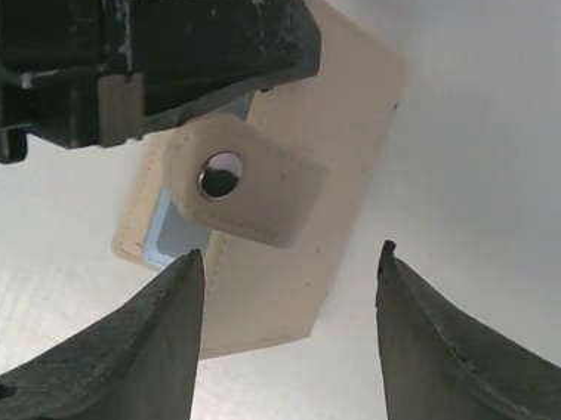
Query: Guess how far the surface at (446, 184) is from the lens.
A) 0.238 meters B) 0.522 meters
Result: A)
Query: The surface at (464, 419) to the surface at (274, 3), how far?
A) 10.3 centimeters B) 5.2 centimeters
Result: A)
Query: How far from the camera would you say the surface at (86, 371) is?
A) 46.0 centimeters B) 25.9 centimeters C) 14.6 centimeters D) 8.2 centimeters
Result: D)
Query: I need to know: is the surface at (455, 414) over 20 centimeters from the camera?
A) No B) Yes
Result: A)
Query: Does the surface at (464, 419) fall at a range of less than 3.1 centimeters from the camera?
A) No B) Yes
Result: A)
